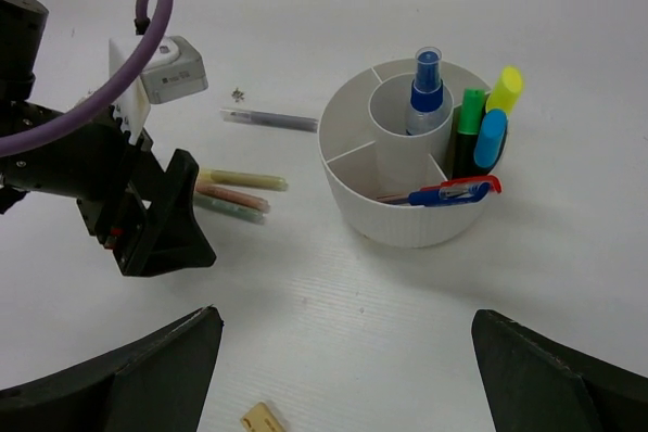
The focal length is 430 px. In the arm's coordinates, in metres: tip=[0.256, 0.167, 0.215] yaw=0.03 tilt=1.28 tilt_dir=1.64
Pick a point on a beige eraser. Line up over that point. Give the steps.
Beige eraser: pixel (262, 426)
Going straight down, the gripper lands at: (382, 394)
Gap right in the image ≈ -0.095 m
Gap up in the image ≈ -0.025 m
Image right, in the arm's axes = (cos(yaw), sin(yaw)) = (cos(0.03), sin(0.03)) = (1.000, 0.030)
Image up, in the arm's axes = (-sin(yaw), cos(yaw)) = (-0.030, 1.000)
Move = gap right * image right + gap up * image up = -0.095 * (1.000, 0.030) + (-0.025) * (-0.030, 1.000) = (-0.094, -0.028) m
Goal = tip + move = (0.256, 0.167) + (-0.094, -0.028) = (0.162, 0.139) m
Distance to move = sqrt((-0.094)^2 + (-0.028)^2) = 0.098 m
Already lined up (within 0.02 m)? 0.098 >= 0.02, so no
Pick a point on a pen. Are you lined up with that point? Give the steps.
Pen: pixel (237, 116)
Going straight down, the gripper lands at: (382, 394)
Gap right in the image ≈ -0.153 m
Gap up in the image ≈ 0.302 m
Image right, in the arm's axes = (cos(yaw), sin(yaw)) = (cos(0.03), sin(0.03)) = (1.000, 0.030)
Image up, in the arm's axes = (-sin(yaw), cos(yaw)) = (-0.030, 1.000)
Move = gap right * image right + gap up * image up = -0.153 * (1.000, 0.030) + 0.302 * (-0.030, 1.000) = (-0.162, 0.297) m
Goal = tip + move = (0.256, 0.167) + (-0.162, 0.297) = (0.094, 0.464) m
Distance to move = sqrt((-0.162)^2 + 0.297^2) = 0.338 m
Lined up (within 0.02 m)? 0.338 >= 0.02, so no
